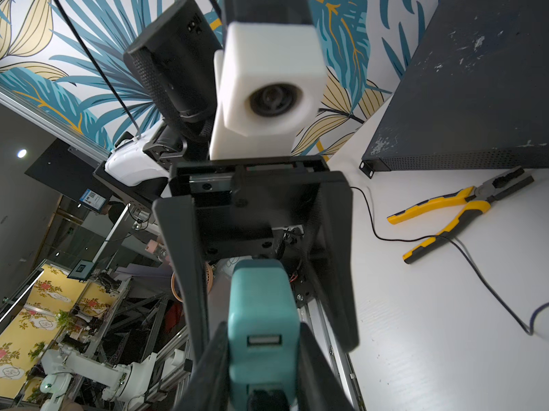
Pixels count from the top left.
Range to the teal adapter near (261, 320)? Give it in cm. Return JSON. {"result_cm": 7.9}
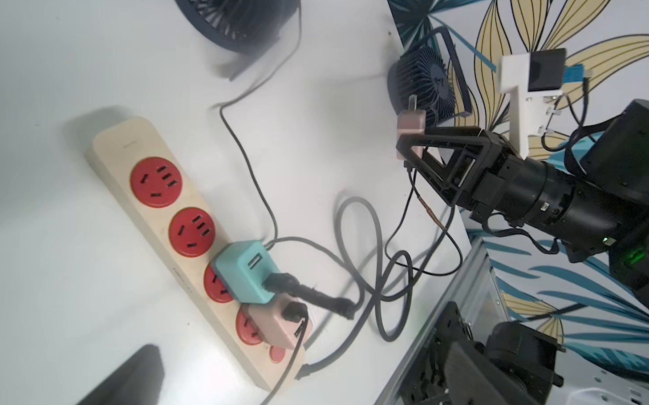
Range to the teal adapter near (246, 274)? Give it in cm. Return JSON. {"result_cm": 20.9}
